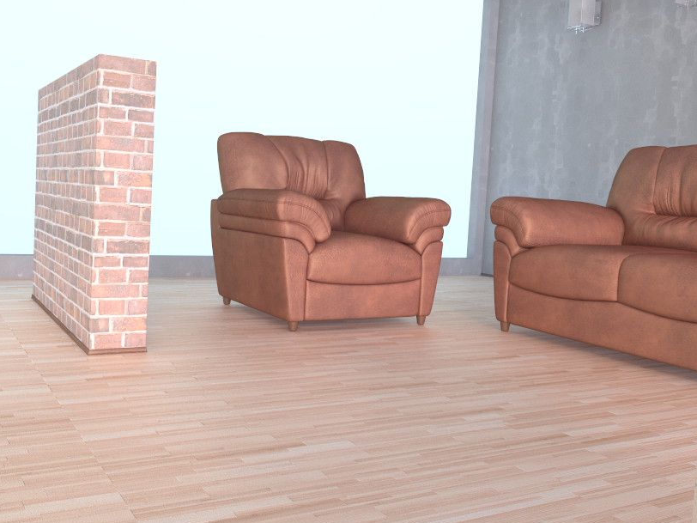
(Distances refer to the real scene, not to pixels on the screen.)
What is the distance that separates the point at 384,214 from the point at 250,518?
2488 mm

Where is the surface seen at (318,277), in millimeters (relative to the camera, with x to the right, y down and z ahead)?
(-135, 72, 3380)

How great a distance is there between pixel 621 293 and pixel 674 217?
832 millimetres

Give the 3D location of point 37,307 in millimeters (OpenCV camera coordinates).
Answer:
(-1479, 220, 3636)

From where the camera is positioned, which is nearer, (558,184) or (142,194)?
(142,194)

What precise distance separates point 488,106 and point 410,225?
121 inches

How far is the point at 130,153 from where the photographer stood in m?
2.71

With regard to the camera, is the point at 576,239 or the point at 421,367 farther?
the point at 576,239

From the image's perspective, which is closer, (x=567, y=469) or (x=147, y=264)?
(x=567, y=469)

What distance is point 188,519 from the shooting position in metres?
1.43

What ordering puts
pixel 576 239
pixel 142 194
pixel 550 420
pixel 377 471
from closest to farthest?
1. pixel 377 471
2. pixel 550 420
3. pixel 142 194
4. pixel 576 239

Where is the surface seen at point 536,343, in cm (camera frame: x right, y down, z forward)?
(85, 37, 343)

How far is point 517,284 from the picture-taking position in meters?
3.56

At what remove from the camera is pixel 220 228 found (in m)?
3.91

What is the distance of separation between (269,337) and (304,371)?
1.95 feet

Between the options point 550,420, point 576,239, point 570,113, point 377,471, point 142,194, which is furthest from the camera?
point 570,113

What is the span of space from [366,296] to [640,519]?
2.09m

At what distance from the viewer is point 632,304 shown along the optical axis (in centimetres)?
300

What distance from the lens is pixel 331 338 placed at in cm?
327

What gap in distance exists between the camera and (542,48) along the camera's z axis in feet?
19.1

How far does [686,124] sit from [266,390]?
3596 mm

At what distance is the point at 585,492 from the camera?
5.48ft

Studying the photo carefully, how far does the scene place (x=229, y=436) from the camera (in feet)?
6.28
